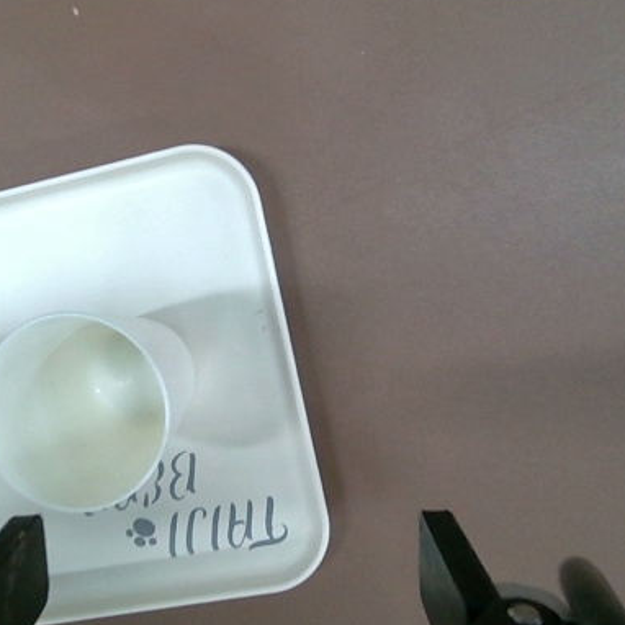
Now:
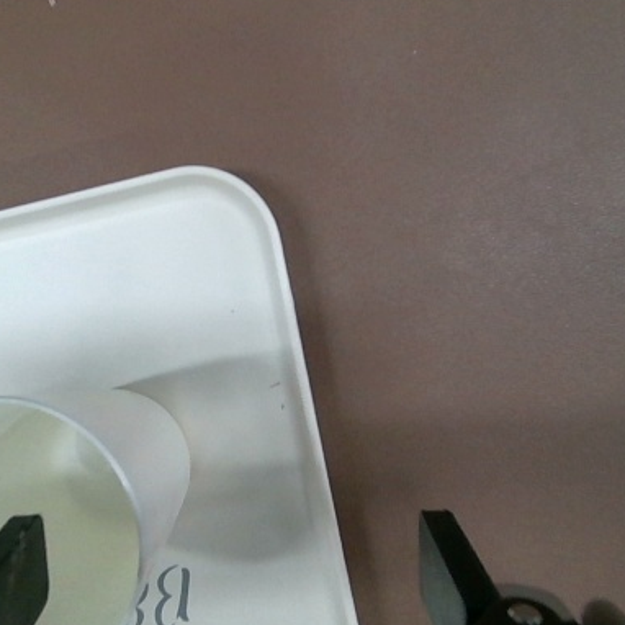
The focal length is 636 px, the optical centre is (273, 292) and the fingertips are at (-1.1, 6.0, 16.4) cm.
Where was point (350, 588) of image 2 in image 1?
[318, 468]
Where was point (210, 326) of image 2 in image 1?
[207, 268]
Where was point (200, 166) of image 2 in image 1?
[197, 144]
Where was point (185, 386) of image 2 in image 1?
[189, 314]
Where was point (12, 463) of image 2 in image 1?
[61, 372]
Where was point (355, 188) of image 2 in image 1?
[318, 160]
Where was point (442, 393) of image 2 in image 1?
[386, 318]
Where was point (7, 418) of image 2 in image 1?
[58, 337]
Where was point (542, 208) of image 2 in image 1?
[459, 174]
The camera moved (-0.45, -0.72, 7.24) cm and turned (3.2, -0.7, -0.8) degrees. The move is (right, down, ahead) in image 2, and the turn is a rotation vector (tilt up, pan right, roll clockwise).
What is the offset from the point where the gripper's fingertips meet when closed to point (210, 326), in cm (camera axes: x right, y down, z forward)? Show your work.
Same point in image 1: (207, 268)
Lens distortion: small
Corrected for the turn = (207, 268) rotated by (-3.2, 0.7, 0.8) degrees = (215, 303)
Shift in y = 303 - 326 = -23 px
Pixels from centre = 303 - 292 = 11 px
Depth = (focal length * move down - pixels from centre * move ahead) / shift = (636 * (-0.72) - 11 * 7.24) / (-23) = (-457.92 - 79.64) / (-23) = -537.56 / (-23) = 23.4 cm
Right of the camera = (x - centre x) * depth / focal length = (210 - 273) * 23.4 / 636 = -2.3 cm
Down from the camera = (y - centre y) * depth / focal length = (326 - 292) * 23.4 / 636 = 1.3 cm
From the fingertips = (right, down, depth) - fingertips = (-2.3, 1.3, 23.4) - (-1.1, 6.0, 16.4) = (-1.2, -4.7, 7.0) cm
Between the fingers? no
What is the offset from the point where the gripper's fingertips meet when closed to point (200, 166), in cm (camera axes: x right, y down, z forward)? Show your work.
Same point in image 1: (197, 144)
Lens distortion: small, but there's too little parallax to triangulate reliably
Depth by eye: about 24.5 cm
Right of the camera = (x - centre x) * depth / focal length = (200 - 273) * 24.5 / 636 = -2.8 cm
Down from the camera = (y - centre y) * depth / focal length = (166 - 292) * 24.5 / 636 = -4.9 cm
From the fingertips = (right, down, depth) - fingertips = (-2.8, -4.9, 24.5) - (-1.1, 6.0, 16.4) = (-1.7, -10.9, 8.1) cm
Between the fingers? no
